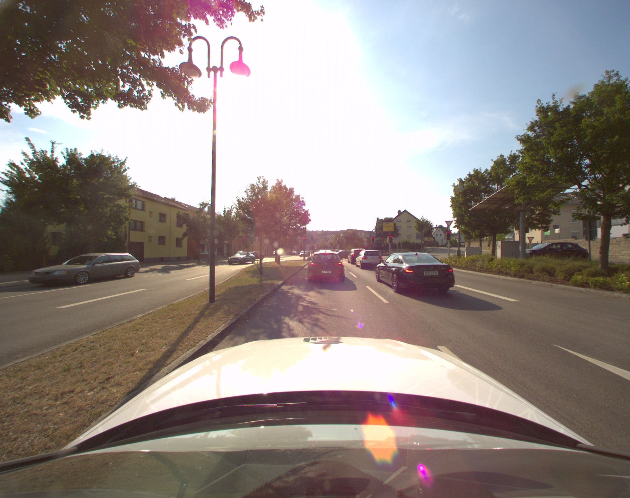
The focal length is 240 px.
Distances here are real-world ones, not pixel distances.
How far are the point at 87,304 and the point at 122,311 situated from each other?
1915 mm

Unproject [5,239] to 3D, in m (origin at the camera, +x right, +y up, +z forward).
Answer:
(-23.53, 0.58, 17.66)

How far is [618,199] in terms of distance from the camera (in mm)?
8226

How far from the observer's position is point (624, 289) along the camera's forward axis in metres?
7.08

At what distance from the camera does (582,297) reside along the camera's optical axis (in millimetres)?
6961

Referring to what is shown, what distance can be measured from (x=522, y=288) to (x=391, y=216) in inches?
2139

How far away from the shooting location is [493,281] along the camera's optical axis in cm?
1038

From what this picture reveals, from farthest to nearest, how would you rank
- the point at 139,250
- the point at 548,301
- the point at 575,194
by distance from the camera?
the point at 139,250 → the point at 575,194 → the point at 548,301

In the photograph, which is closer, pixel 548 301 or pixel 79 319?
pixel 79 319

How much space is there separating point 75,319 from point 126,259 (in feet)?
35.6

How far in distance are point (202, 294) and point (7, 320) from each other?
12.9 ft

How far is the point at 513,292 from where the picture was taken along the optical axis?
25.7 ft

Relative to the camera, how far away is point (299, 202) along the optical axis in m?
23.2

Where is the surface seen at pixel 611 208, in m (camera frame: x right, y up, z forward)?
(11.25, 1.50, 9.08)

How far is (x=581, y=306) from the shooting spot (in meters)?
5.89

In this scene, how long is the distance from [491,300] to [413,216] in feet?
237

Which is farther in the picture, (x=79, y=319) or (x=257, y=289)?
(x=257, y=289)

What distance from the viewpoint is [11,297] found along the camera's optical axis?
26.7 ft

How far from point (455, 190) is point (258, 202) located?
631 inches

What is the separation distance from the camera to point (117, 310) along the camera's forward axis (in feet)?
19.8

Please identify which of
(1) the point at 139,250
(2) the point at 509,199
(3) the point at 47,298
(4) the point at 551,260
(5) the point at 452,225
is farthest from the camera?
(5) the point at 452,225

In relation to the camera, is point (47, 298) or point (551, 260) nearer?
point (47, 298)

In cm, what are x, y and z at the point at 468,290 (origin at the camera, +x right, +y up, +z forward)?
(537, -151, 847)
